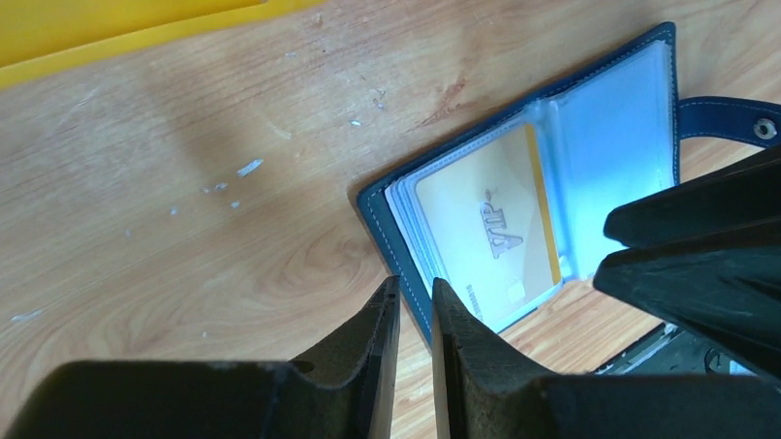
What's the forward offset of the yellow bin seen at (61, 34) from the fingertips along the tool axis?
about 0.9 inches

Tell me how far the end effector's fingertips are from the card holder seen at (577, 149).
about 3.8 inches

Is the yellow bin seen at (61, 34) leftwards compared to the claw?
yes

